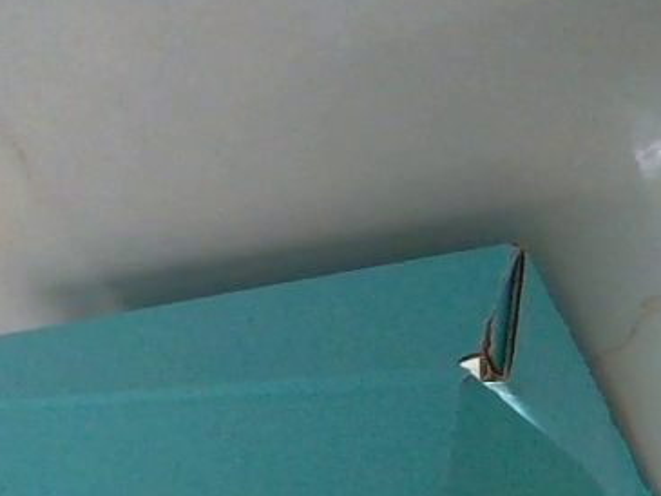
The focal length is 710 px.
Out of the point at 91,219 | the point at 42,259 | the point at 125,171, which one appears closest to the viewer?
the point at 125,171

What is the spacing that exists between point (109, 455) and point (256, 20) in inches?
3.69

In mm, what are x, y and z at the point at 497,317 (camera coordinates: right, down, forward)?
(27, 12, 120)

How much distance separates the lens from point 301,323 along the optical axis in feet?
0.474

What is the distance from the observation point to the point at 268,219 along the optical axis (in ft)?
0.557

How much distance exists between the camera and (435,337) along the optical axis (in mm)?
122

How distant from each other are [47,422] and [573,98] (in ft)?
0.453

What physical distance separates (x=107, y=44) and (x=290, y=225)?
0.057 metres

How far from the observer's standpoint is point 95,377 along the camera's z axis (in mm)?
173

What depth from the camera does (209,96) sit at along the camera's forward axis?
150mm

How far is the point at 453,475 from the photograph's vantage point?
10.3 centimetres

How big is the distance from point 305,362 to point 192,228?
65mm

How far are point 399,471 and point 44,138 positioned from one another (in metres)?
0.133

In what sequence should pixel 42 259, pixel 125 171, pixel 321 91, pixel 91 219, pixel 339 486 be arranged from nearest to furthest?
pixel 339 486 → pixel 321 91 → pixel 125 171 → pixel 91 219 → pixel 42 259

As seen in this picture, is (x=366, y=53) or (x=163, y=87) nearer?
(x=366, y=53)

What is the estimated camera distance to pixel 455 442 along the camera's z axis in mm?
106

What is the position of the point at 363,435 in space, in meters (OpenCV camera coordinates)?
(0.005, 0.031, 0.115)

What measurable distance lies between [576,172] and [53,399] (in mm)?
135

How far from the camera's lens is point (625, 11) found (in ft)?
0.344

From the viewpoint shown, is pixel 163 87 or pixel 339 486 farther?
pixel 163 87

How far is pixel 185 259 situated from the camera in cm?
19.8

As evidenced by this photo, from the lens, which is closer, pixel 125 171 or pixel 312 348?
pixel 312 348

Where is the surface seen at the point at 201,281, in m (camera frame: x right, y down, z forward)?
(-0.037, 0.010, 0.202)
